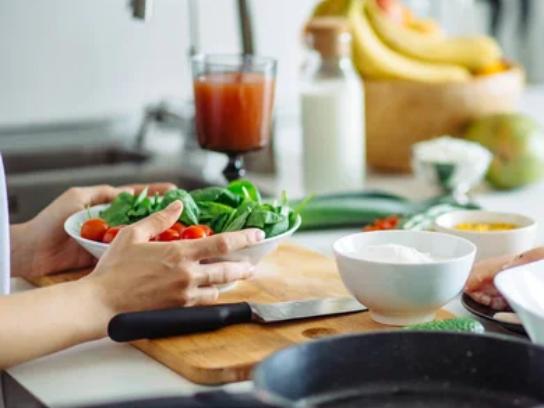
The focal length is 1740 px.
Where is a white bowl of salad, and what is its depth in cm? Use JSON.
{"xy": [193, 217], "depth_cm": 162.7}
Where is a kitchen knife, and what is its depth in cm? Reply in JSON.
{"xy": [222, 317], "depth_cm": 152.5}
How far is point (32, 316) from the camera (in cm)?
147.8
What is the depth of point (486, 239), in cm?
171.8
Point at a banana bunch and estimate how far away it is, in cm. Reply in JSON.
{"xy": [408, 44], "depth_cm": 234.0}
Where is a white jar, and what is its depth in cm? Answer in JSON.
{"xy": [332, 112], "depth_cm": 212.9}
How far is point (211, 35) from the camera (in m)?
2.644
